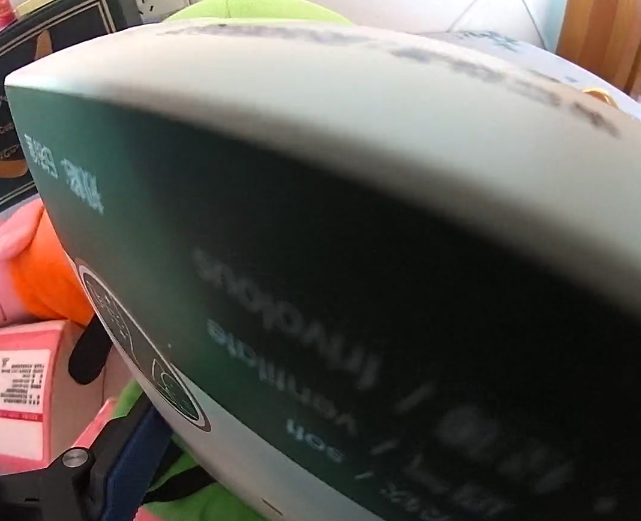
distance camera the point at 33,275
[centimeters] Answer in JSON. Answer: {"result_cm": 15.5}
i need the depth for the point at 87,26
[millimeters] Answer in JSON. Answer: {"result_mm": 221}
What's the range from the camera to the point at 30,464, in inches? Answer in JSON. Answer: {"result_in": 4.7}
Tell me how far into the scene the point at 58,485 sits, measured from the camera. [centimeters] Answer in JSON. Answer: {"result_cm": 6.0}
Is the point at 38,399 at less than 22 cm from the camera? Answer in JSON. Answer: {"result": true}
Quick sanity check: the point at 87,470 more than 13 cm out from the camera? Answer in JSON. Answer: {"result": false}
